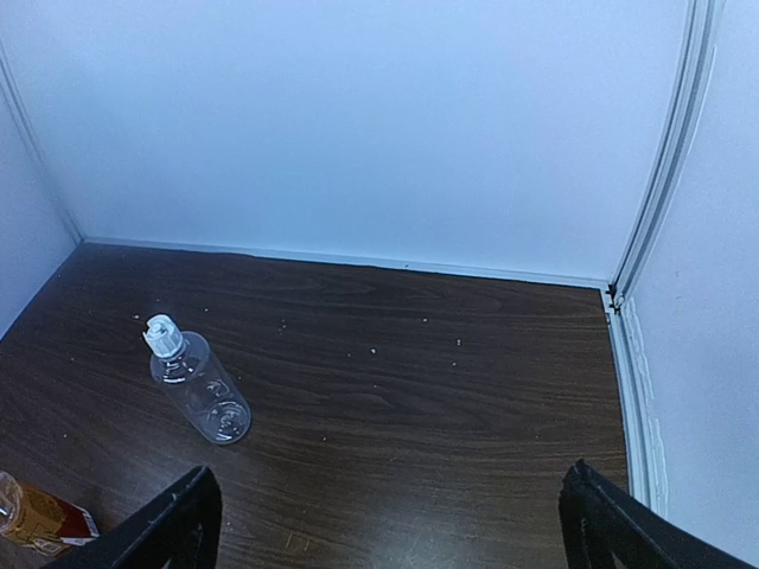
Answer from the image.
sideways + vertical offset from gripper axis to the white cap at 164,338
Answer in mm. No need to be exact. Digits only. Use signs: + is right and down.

-200, 88

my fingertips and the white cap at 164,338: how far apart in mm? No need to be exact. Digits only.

304

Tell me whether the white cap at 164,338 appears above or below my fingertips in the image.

above

